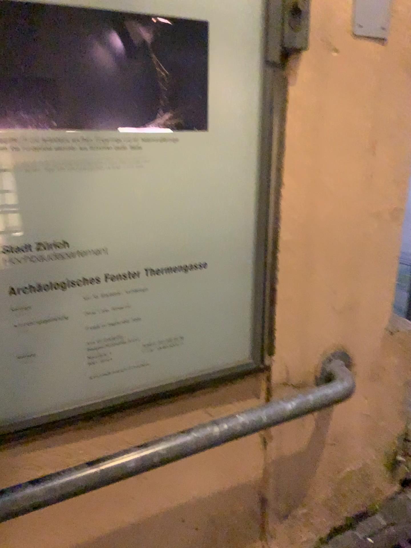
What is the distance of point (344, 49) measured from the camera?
0.79 metres

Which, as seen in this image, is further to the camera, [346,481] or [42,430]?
[346,481]

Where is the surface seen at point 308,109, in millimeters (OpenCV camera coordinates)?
(178, -273, 784)

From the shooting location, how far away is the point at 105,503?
0.82 metres

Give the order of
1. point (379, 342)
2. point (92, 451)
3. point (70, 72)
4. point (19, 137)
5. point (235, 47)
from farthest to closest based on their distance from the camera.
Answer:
point (379, 342)
point (70, 72)
point (92, 451)
point (235, 47)
point (19, 137)

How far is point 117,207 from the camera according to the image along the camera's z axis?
26.9 inches

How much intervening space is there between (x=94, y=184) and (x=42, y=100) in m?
0.26

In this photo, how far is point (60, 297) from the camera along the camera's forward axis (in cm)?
68

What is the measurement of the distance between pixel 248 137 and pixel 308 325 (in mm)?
399

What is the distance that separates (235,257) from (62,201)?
31 cm

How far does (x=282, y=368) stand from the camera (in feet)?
3.02

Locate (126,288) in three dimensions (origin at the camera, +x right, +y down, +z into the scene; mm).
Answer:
(-124, 33, 722)

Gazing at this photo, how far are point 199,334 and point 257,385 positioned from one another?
197mm

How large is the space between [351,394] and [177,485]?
0.42 meters

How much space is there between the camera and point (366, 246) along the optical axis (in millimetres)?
943

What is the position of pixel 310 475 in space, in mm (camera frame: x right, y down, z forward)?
(245, 480, 1056)

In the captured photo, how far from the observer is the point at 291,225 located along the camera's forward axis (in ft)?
2.74

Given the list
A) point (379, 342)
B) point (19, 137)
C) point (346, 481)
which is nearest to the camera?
point (19, 137)

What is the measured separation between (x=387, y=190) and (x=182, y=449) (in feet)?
2.10

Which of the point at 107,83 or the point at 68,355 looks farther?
the point at 107,83

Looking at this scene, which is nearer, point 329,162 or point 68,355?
point 68,355

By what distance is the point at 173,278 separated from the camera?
755 millimetres

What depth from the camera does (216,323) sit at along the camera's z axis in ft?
2.69
